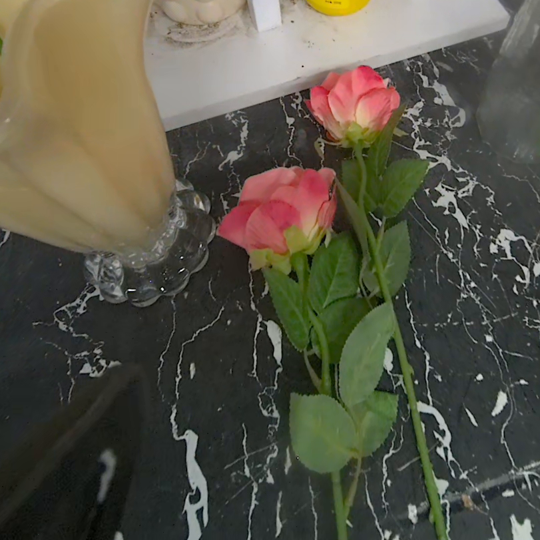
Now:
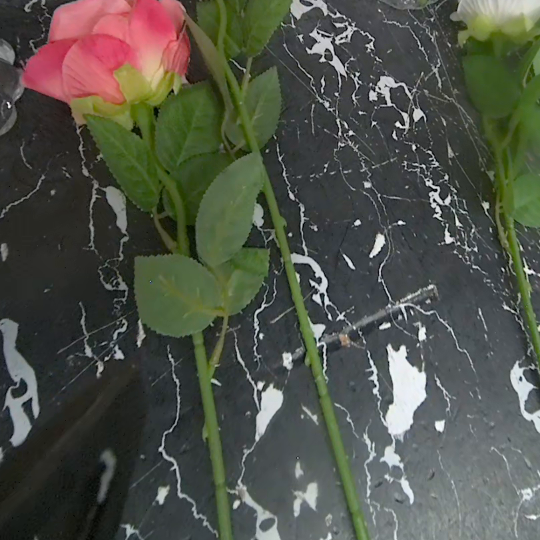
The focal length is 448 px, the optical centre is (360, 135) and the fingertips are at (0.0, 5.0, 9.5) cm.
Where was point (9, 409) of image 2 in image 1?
[186, 514]
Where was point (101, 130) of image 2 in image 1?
[272, 279]
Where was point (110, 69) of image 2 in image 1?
[280, 227]
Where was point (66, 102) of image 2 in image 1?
[246, 250]
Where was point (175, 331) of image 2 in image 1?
[319, 467]
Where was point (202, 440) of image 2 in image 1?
out of view
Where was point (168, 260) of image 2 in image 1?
[316, 400]
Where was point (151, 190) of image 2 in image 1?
[304, 331]
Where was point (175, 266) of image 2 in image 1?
[322, 407]
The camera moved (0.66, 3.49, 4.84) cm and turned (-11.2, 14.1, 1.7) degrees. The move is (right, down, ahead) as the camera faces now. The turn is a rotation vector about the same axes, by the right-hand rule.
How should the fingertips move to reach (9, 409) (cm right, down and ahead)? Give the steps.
Match in image 1: (186, 514)
Lens distortion: small
Corrected for the turn = (186, 514) rotated by (11.2, -14.1, -1.7) degrees = (90, 424)
Parallax in x = 90 - 9 = 81 px
Pixels from centre = 90 - 360 = -270 px
Depth = (focal length · move right - pixels from centre · move ahead) / parallax = (448 · 0.66 - (-270) · 4.84) / 81 = (295.68 - (-1306.8)) / 81 = 1602.48 / 81 = 19.8 cm
Right of the camera ≈ -15.5 cm
Down from the camera ≈ 11.4 cm
Offset = (right, down, depth) - fingertips = (-15.5, 11.4, 19.8) - (0.0, 5.0, 9.5) = (-15.5, 6.4, 10.3) cm
If I closed now, would that point be between the fingertips? no
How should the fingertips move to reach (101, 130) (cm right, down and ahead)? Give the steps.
Match in image 1: (272, 279)
Lens distortion: small, but non-square pixels can throw off triangulation
Estimated depth ≈ 21.3 cm
Right of the camera = (x - centre x) · depth / focal length = (101 - 360) · 21.3 / 448 = -12.3 cm
Down from the camera = (y - centre y) · depth / focal length = (130 - 135) · 21.3 / 448 = -0.2 cm
Offset = (right, down, depth) - fingertips = (-12.3, -0.2, 21.3) - (0.0, 5.0, 9.5) = (-12.3, -5.2, 11.8) cm
If I closed now, would that point be between the fingertips? no
